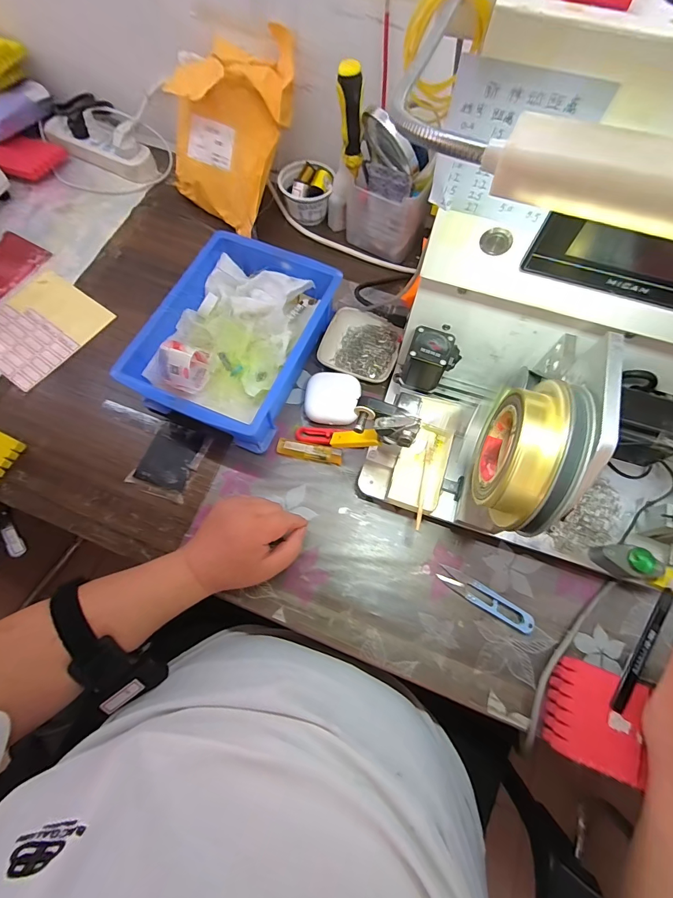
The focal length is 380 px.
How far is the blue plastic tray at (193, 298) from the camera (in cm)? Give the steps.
Edge pixels: (267, 244), (185, 417)
Physical size ≈ 23.7 cm
Size in the image = sqrt((267 - 185)^2 + (417 - 244)^2) = 191 px
Depth = focal length * physical size / size in the image = 380 * 23.7 / 191 = 47.2 cm
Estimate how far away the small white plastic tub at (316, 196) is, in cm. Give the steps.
Edge pixels: (304, 161), (305, 227)
Physical size ≈ 9.9 cm
Size in the image = sqrt((305 - 304)^2 + (227 - 161)^2) = 66 px
Depth = focal length * physical size / size in the image = 380 * 9.9 / 66 = 57.0 cm
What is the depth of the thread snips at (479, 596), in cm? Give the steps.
Edge pixels: (438, 570), (534, 629)
Physical size ≈ 11.8 cm
Size in the image = sqrt((534 - 438)^2 + (629 - 570)^2) = 113 px
Depth = focal length * physical size / size in the image = 380 * 11.8 / 113 = 39.7 cm
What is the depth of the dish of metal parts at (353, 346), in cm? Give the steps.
Edge pixels: (324, 331), (397, 358)
Physical size ≈ 10.1 cm
Size in the image = sqrt((397 - 324)^2 + (358 - 331)^2) = 78 px
Depth = focal length * physical size / size in the image = 380 * 10.1 / 78 = 49.2 cm
